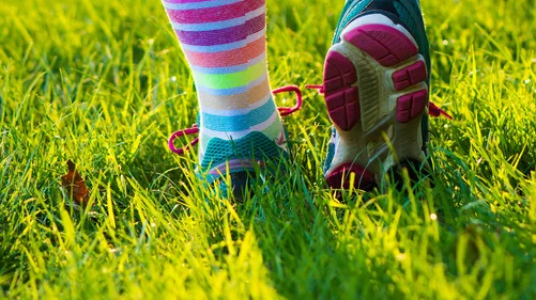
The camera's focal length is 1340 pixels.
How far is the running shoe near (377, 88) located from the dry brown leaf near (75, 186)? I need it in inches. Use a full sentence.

The segment joining the running shoe near (377, 88) and the dry brown leaf near (75, 186) has a length of 12.8 inches.

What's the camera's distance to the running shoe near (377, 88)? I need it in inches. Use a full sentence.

Measured from the camera, the running shoe near (377, 88) is 46.4 inches away.

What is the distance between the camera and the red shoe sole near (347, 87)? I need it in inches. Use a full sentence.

Looking through the camera, the red shoe sole near (347, 87) is about 46.3 inches away.

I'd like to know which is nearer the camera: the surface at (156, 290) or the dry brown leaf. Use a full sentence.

Depth-wise, of the surface at (156, 290) and the dry brown leaf, the nearer is the surface at (156, 290).

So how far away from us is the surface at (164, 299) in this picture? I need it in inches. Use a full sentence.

Seen from the camera, the surface at (164, 299) lies at a depth of 42.2 inches.

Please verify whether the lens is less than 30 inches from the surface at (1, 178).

No

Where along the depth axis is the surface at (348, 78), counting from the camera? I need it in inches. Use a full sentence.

The surface at (348, 78) is at a depth of 46.0 inches.

